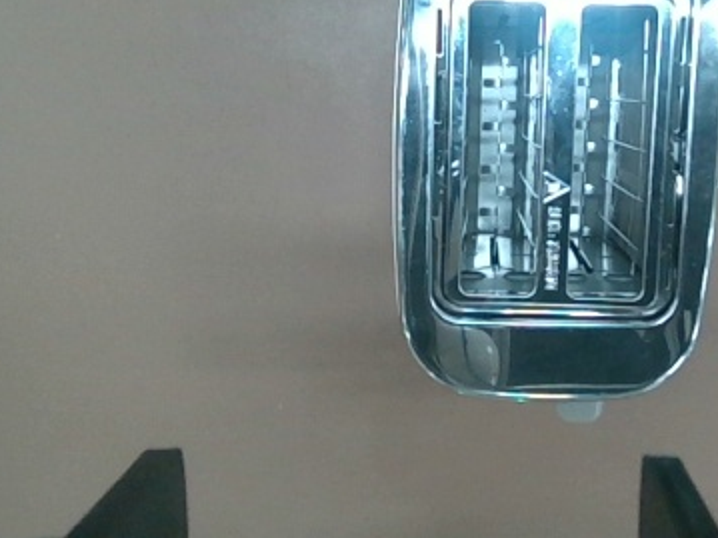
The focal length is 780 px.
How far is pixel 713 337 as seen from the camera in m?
0.544

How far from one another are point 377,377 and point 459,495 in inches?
4.38

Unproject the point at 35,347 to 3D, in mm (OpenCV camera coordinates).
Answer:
(-235, 55, 615)

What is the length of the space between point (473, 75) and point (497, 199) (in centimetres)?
7.9

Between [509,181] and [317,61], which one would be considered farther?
[317,61]

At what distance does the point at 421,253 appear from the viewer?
374 mm

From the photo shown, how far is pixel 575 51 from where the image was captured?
34.1 centimetres

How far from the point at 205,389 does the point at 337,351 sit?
0.103 m

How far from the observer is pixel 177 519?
6.39 inches

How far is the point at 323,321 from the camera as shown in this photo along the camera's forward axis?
22.87 inches

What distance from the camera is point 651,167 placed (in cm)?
36.0

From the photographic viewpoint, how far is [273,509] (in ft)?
2.034

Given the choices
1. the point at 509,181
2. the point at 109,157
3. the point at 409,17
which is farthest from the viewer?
the point at 109,157

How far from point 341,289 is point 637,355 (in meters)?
0.255

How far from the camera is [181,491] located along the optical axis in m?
0.176

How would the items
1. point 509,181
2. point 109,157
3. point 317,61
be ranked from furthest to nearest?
point 109,157 > point 317,61 > point 509,181

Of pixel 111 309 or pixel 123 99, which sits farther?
pixel 111 309

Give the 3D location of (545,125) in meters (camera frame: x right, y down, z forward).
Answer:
(0.087, -0.068, 0.352)

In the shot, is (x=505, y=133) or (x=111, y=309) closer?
(x=505, y=133)

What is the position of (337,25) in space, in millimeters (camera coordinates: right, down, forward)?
(-15, -170, 532)

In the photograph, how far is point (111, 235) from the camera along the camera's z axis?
0.587 meters

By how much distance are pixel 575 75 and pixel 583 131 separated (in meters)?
0.026

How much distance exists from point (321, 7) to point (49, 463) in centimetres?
39.7
